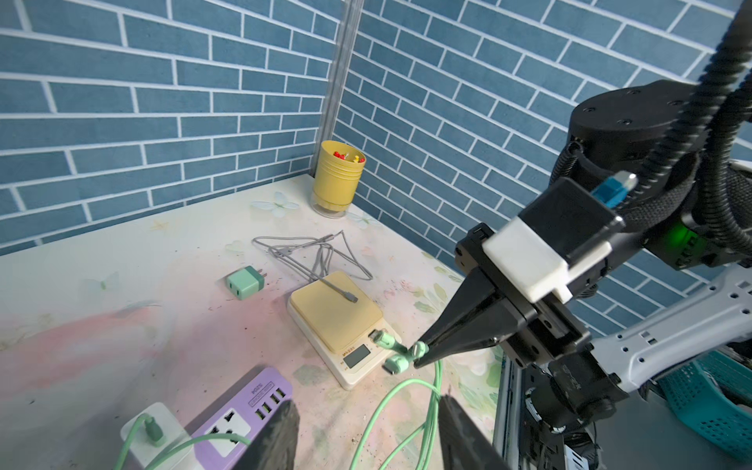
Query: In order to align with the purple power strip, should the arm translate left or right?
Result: left
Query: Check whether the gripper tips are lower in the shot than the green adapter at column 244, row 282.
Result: yes
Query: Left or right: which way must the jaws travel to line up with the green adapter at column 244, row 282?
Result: left
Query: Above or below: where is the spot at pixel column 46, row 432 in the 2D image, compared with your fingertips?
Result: below
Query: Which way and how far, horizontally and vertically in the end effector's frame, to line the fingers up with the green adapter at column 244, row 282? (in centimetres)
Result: left: 20.1 / down: 14.9
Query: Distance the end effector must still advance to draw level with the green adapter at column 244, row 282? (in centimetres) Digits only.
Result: 30.0
